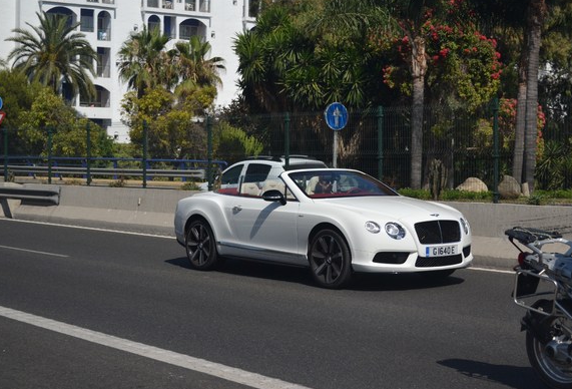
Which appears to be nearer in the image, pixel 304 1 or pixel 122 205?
pixel 122 205

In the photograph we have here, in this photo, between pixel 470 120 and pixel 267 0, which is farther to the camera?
pixel 267 0

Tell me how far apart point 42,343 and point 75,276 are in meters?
4.66

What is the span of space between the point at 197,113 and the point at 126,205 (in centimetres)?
3043

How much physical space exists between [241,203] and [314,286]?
1.79 m

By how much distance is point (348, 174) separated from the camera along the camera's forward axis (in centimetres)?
1282

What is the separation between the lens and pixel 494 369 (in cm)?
716

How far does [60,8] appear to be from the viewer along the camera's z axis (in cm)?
7053

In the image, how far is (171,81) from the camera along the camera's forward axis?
59.1 m

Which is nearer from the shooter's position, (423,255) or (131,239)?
(423,255)

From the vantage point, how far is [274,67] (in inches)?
1304

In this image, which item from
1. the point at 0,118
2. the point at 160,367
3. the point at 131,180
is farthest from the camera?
the point at 0,118

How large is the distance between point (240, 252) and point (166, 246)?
490cm

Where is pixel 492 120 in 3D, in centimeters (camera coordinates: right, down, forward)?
(371, -132, 1640)

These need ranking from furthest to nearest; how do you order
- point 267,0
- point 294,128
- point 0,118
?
point 267,0, point 0,118, point 294,128

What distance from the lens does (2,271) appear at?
13331 mm

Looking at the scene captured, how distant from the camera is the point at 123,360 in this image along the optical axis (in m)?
7.53

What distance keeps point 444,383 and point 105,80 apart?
68.5m

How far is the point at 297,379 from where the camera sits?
269 inches

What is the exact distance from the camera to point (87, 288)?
38.2 ft

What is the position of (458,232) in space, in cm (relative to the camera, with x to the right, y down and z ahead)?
(215, 47, 1138)

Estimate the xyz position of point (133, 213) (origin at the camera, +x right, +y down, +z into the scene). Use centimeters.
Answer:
(-356, 43, 2145)

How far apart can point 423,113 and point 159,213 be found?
21.8ft
